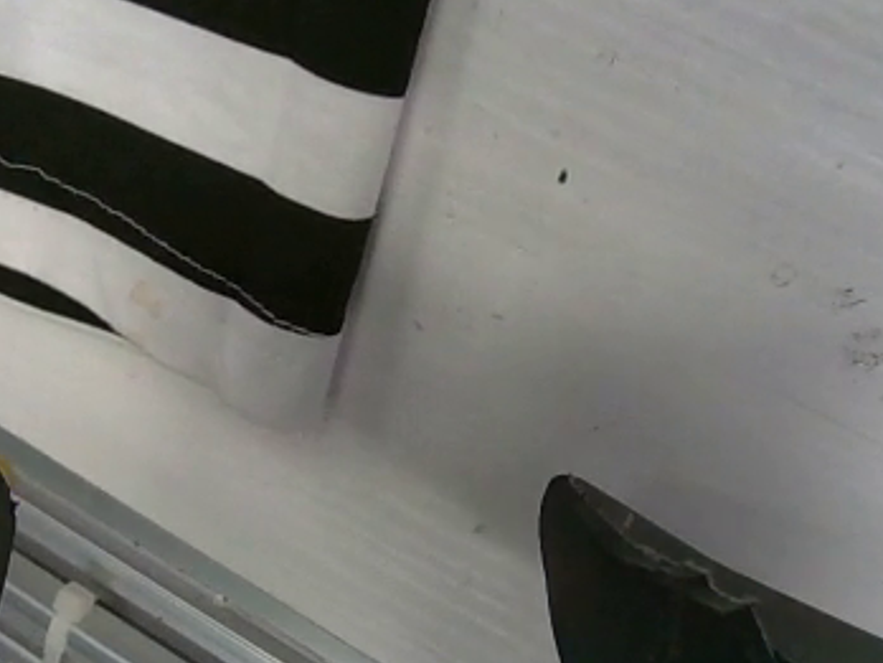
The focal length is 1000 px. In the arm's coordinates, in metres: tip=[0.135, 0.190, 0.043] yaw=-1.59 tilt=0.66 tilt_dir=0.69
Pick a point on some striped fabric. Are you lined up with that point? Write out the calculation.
Striped fabric: pixel (57, 24)
Where the gripper would land if lowered vertically: (360, 421)
Error right in the picture: about -0.056 m
Error up in the picture: about 0.065 m
Picture right, in the arm's axes = (cos(yaw), sin(yaw)) = (cos(-1.59), sin(-1.59)) = (-0.019, -1.000)
Picture up, in the arm's axes = (-sin(yaw), cos(yaw)) = (1.000, -0.019)
Move = error right * picture right + error up * picture up = -0.056 * (-0.019, -1.000) + 0.065 * (1.000, -0.019) = (0.066, 0.055) m
Target = tip + move = (0.135, 0.190) + (0.066, 0.055) = (0.201, 0.245) m
Length of the move = sqrt(0.066^2 + 0.055^2) = 0.086 m
Lined up (within 0.02 m)? 0.086 >= 0.02, so no
